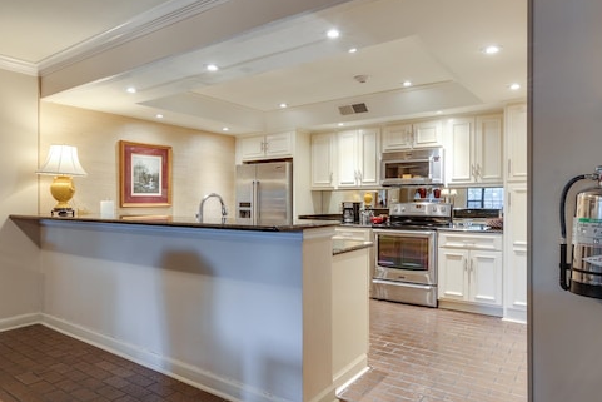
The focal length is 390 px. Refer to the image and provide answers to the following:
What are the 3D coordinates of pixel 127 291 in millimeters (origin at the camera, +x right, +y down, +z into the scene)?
(-1315, 679, 2959)

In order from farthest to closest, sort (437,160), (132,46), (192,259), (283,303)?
(437,160)
(132,46)
(192,259)
(283,303)

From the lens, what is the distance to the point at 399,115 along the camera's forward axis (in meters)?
4.68

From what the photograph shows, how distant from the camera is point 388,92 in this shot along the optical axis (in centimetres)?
468

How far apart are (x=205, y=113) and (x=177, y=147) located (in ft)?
2.28

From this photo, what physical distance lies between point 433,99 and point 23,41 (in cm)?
402

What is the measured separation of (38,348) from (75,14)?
8.62ft

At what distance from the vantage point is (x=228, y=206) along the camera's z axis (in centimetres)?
611

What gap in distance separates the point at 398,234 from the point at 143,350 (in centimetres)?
305

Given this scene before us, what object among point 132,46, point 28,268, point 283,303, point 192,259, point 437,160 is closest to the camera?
point 283,303

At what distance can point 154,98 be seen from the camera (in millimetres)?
3904

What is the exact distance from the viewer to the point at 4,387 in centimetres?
249

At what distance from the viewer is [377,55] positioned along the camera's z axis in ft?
11.3

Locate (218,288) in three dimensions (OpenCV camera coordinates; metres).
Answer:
(-0.51, 0.54, 2.41)

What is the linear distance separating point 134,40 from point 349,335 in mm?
2762

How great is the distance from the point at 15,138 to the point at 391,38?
355 centimetres

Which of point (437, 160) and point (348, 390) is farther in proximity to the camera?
point (437, 160)

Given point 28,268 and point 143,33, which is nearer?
point 143,33

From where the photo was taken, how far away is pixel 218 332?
2.42 m

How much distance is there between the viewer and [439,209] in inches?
186

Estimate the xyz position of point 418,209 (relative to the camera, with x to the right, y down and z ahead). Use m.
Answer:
(1.44, 0.10, 4.83)

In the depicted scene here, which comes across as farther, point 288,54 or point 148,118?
point 148,118

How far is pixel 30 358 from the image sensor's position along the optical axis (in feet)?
9.71
